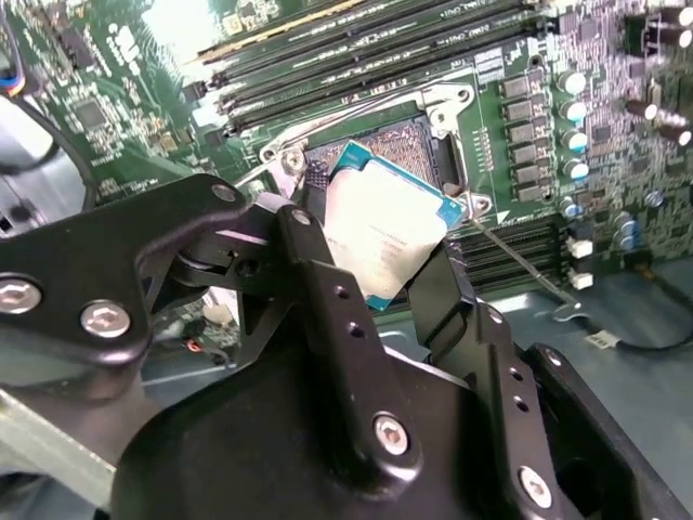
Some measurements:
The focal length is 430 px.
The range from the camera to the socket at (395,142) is 20.1 cm.
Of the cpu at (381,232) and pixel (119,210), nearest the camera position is pixel (119,210).
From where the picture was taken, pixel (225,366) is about 28.0 cm away.
